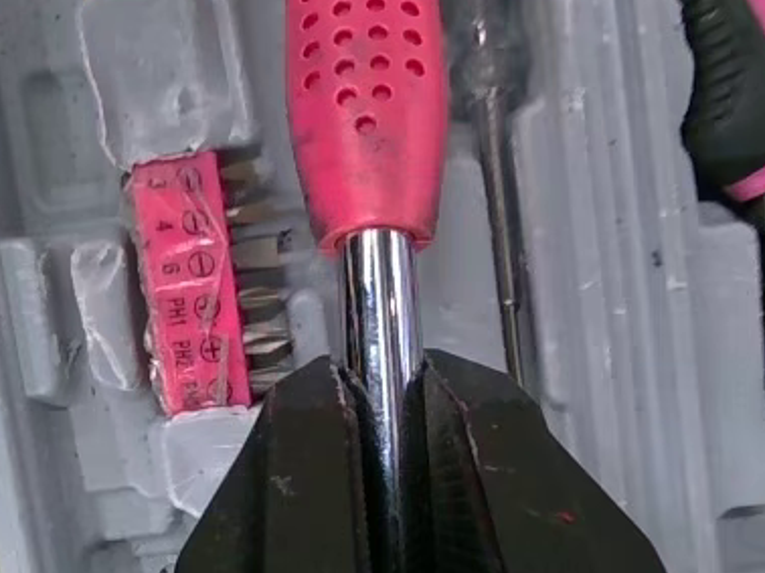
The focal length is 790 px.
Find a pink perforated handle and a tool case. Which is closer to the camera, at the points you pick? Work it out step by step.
Pink perforated handle: pixel (365, 51), depth ~ 10.3 cm
Tool case: pixel (51, 82), depth ~ 15.1 cm
Comparison: 10.3 < 15.1
Answer: pink perforated handle
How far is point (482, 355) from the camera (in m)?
0.145
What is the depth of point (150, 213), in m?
0.145
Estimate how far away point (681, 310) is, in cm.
14.1
